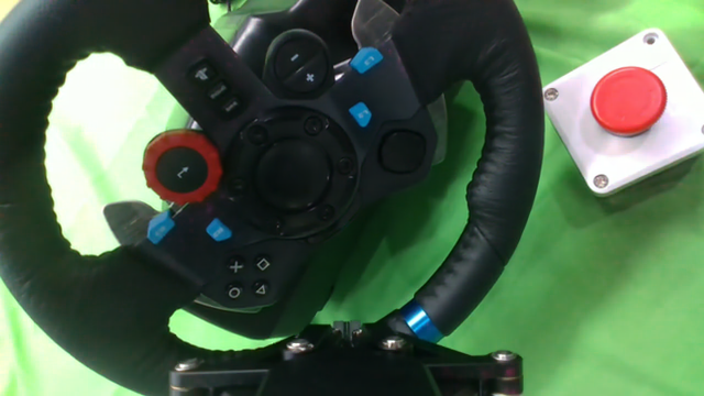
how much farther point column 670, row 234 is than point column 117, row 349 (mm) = 76
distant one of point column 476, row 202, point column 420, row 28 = point column 476, row 202
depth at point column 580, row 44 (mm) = 349
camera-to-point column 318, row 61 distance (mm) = 237
